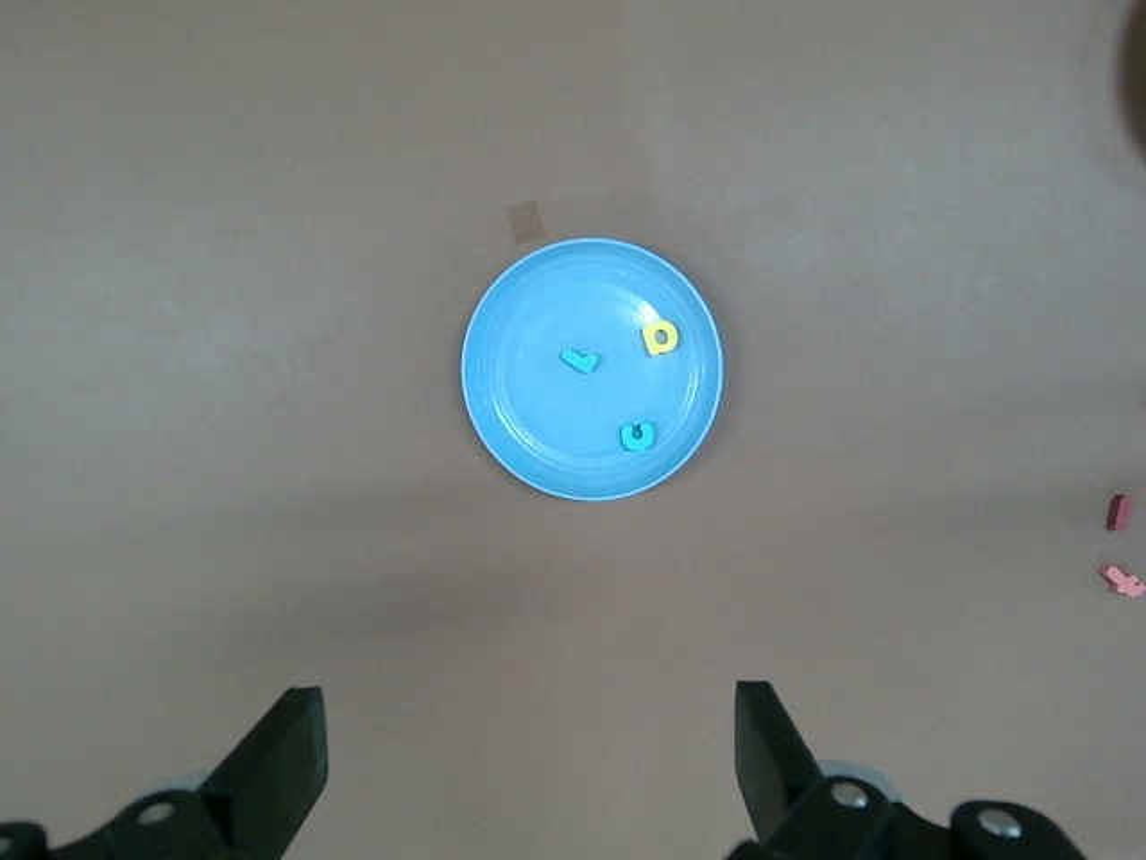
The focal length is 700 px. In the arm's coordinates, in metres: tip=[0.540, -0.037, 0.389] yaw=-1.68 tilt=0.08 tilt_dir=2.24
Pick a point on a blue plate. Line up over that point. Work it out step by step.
Blue plate: pixel (570, 389)
Going straight down, the gripper lands at: (594, 444)
Gap right in the image ≈ -0.019 m
Gap up in the image ≈ 0.044 m
Image right, in the arm's axes = (cos(yaw), sin(yaw)) = (cos(-1.68), sin(-1.68)) = (-0.109, -0.994)
Image up, in the arm's axes = (-sin(yaw), cos(yaw)) = (0.994, -0.109)
Move = gap right × image right + gap up × image up = -0.019 × (-0.109, -0.994) + 0.044 × (0.994, -0.109) = (0.046, 0.014) m
Target = tip + move = (0.540, -0.037) + (0.046, 0.014) = (0.586, -0.023) m
Distance to move = √(0.046² + 0.014²) = 0.048 m
Lined up to begin with (within 0.02 m)? 0.048 ≥ 0.02, so no
